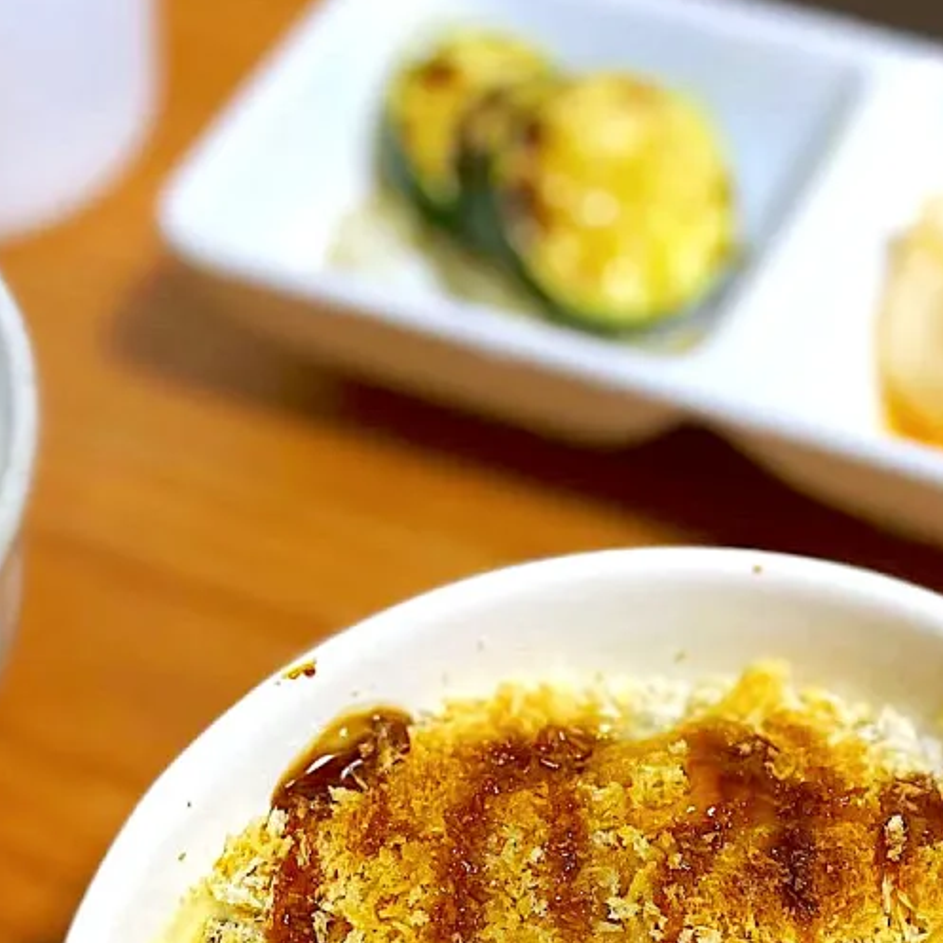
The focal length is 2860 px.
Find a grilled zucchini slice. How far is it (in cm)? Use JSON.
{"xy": [606, 202], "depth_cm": 48.9}
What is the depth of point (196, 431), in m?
0.492
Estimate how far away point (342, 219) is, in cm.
52.5
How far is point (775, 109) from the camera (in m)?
0.526
